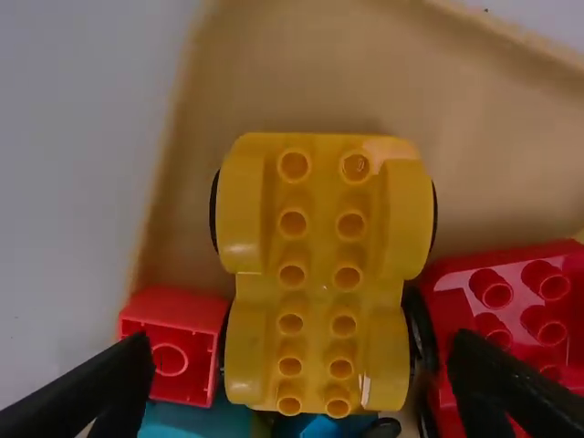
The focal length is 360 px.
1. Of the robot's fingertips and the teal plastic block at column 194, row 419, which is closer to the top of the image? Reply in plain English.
The robot's fingertips are closer to the top edge than the teal plastic block at column 194, row 419.
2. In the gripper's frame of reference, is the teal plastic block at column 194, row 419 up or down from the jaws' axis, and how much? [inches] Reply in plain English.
The gripper's vertical error to the teal plastic block at column 194, row 419, expressed in its own frame, is 1.5 inches down.
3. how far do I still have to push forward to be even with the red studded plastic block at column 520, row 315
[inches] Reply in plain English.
Measured along the approach axis, the fingertips are short of the red studded plastic block at column 520, row 315 by 0.7 inches.
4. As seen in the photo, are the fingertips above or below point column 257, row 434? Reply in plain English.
In the photo, the fingertips are above point column 257, row 434.
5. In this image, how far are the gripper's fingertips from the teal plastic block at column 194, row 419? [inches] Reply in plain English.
The gap between the jaw tips and the teal plastic block at column 194, row 419 is about 2.1 inches.
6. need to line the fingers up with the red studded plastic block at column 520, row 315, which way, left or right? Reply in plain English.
With the gripper as reference, the red studded plastic block at column 520, row 315 sits to the right.
